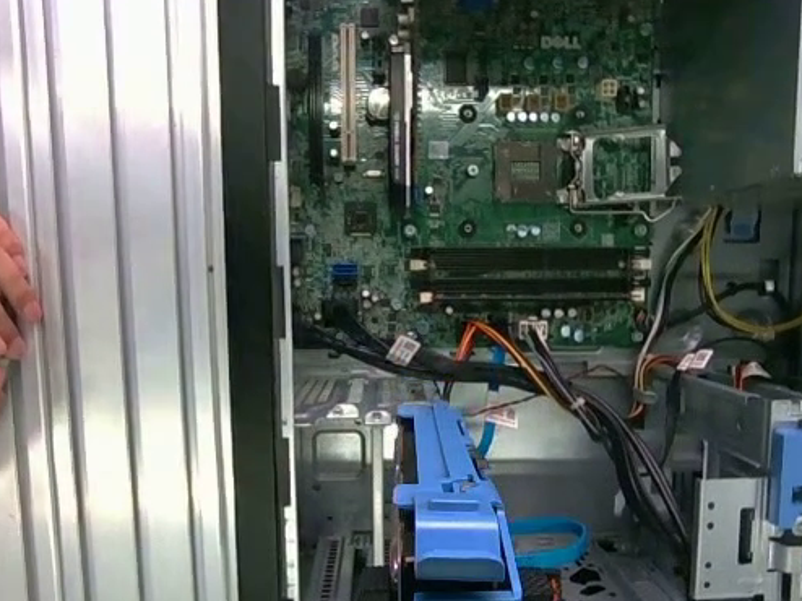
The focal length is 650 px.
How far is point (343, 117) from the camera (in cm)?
41.0
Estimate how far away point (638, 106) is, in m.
0.425
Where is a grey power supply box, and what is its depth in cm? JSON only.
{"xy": [797, 56], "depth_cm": 29.1}
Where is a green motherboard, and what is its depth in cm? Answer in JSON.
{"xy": [437, 247], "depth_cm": 42.6}
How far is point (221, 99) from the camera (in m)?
0.265
